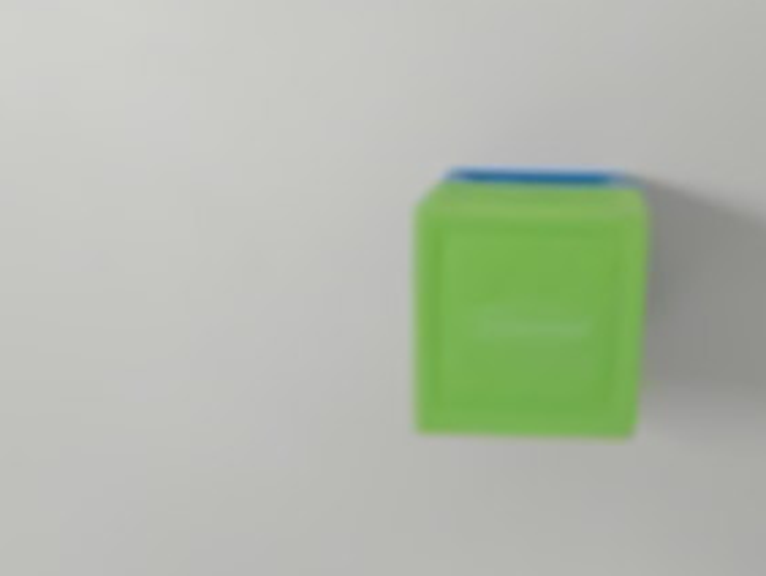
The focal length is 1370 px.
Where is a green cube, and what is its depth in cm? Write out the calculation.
Location: (528, 256)
Opposite edges: (417, 300), (642, 306)
Apparent span = sqrt((642 - 417)^2 + (306 - 300)^2) = 225 px
True span: about 5.3 cm
Distance from the camera = focal length * true span / apparent span = 1370 * 5.3 / 225 = 32.3 cm
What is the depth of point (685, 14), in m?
0.404
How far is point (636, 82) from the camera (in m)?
0.410
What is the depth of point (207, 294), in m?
0.426
